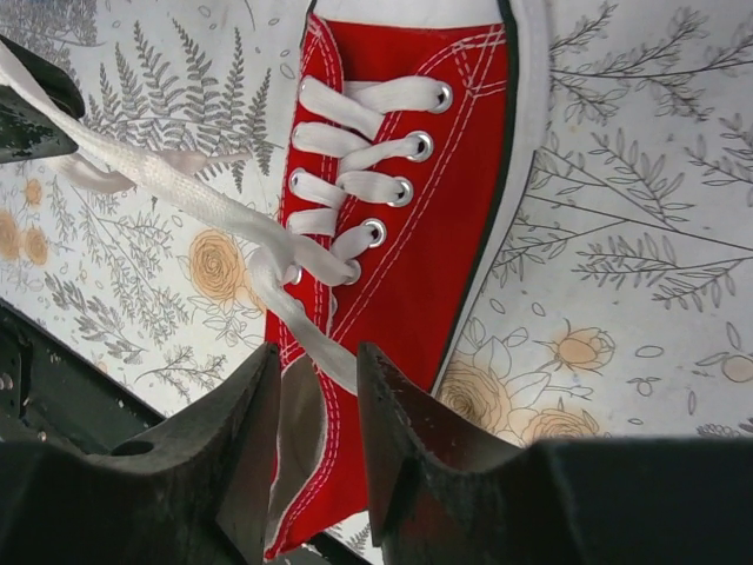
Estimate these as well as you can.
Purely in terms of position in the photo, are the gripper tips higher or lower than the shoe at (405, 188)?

Lower.

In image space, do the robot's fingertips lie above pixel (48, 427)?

Yes.

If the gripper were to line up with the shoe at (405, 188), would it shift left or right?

Right.

